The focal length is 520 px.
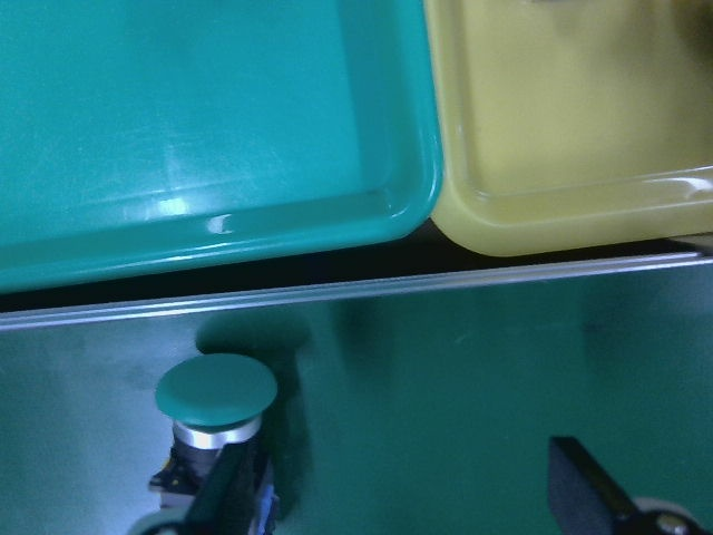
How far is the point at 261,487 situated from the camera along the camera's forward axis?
0.601ft

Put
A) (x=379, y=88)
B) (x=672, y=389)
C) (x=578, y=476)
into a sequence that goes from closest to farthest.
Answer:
(x=578, y=476) < (x=672, y=389) < (x=379, y=88)

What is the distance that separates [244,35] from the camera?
22.8cm

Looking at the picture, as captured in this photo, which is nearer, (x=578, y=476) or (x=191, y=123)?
(x=578, y=476)

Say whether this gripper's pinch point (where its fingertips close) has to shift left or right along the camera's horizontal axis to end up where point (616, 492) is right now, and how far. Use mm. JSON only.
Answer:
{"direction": "right", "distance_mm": 45}

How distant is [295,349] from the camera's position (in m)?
0.185

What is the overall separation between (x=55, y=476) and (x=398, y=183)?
179mm

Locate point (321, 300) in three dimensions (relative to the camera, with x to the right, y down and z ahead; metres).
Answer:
(-0.013, 0.011, 0.181)

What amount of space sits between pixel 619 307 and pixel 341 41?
0.156 meters

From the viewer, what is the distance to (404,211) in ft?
0.695

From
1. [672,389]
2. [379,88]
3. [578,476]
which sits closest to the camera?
[578,476]

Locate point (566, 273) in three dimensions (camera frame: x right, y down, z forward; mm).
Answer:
(72, 2, 179)

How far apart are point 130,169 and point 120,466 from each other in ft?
0.428

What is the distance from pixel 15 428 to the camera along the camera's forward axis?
195mm

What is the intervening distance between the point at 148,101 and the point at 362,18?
10.3 cm

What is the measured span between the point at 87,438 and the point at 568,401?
178 millimetres

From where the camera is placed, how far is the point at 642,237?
0.699 ft

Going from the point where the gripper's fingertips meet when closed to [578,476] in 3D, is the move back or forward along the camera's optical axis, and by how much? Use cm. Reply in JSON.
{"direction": "back", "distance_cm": 3.6}

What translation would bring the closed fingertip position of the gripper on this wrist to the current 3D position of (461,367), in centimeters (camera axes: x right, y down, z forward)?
(2.5, -2.2, 2.3)

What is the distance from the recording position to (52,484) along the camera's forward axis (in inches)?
7.82

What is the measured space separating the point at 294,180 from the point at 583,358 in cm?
14.1

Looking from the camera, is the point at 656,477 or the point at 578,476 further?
the point at 656,477

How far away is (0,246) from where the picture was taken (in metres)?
0.252

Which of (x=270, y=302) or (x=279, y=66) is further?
(x=279, y=66)

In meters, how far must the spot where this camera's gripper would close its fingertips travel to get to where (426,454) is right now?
0.033

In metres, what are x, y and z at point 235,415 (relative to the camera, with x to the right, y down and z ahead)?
(-0.041, 0.049, 0.173)

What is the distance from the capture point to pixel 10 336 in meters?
0.189
